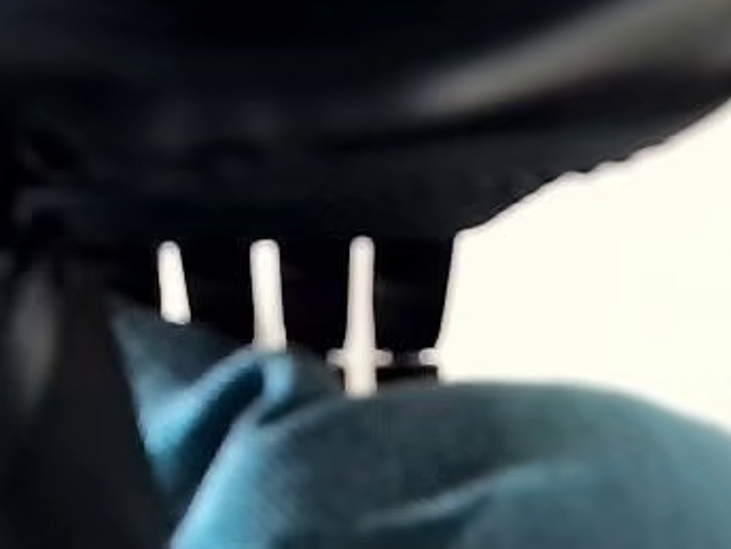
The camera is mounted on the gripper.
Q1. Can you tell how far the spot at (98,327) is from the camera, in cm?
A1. 7.2 centimetres

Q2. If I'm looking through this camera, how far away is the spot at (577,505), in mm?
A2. 101 millimetres

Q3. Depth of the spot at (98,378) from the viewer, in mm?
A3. 71 millimetres

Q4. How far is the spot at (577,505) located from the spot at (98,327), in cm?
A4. 7.8 centimetres

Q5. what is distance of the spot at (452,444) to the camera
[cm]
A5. 10.5 centimetres

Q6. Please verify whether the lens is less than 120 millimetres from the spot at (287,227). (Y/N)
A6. Y

